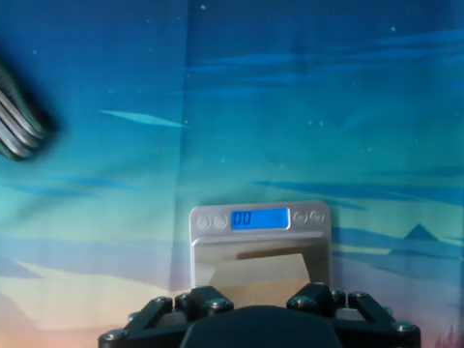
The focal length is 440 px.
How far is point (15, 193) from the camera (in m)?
0.33
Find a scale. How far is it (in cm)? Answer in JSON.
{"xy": [238, 231], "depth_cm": 32.3}
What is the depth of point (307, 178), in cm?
33.4
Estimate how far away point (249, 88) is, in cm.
33.4
